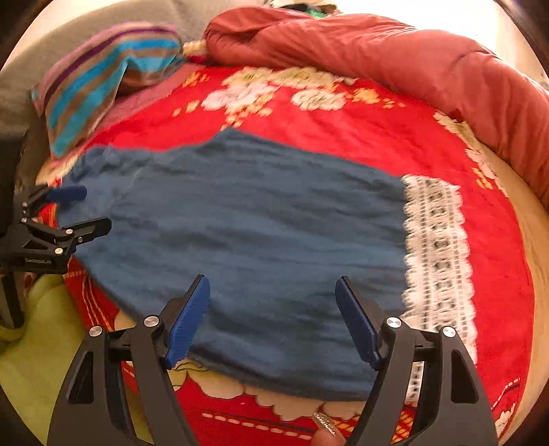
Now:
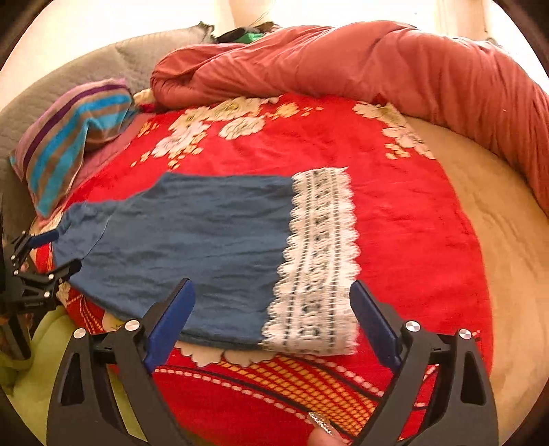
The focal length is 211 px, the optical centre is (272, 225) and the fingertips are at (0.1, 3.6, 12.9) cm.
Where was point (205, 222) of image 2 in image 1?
[288, 208]
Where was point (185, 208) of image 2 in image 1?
[257, 181]
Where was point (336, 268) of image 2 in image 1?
[462, 309]
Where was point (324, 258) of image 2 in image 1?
[449, 293]
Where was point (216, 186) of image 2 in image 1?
[302, 161]
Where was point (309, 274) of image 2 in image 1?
[437, 311]
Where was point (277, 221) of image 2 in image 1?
[389, 230]
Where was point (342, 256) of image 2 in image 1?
[464, 293]
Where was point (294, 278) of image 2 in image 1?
[422, 313]
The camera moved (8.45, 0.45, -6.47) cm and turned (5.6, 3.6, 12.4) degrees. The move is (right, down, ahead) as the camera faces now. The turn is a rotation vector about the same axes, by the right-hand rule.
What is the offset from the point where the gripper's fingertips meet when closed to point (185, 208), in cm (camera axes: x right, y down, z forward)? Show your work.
Same point in image 1: (257, 181)
Lens distortion: too large to triangulate
Estimated depth ≈ 26.7 cm
Right of the camera ≈ -11.7 cm
Down from the camera ≈ -2.3 cm
From the fingertips = (right, down, depth) - fingertips = (-11.7, -2.3, 26.7) - (0.1, 3.6, 12.9) = (-11.8, -5.9, 13.8) cm
Would closing now pinch that exact spot? no
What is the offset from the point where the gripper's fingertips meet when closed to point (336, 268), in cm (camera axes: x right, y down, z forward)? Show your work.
Same point in image 1: (462, 309)
Lens distortion: too large to triangulate
Estimated depth ≈ 16.3 cm
Right of the camera ≈ 5.2 cm
Down from the camera ≈ 3.5 cm
From the fingertips = (right, down, depth) - fingertips = (5.2, 3.5, 16.3) - (0.1, 3.6, 12.9) = (5.1, -0.1, 3.4) cm
Would closing now pinch that exact spot? no
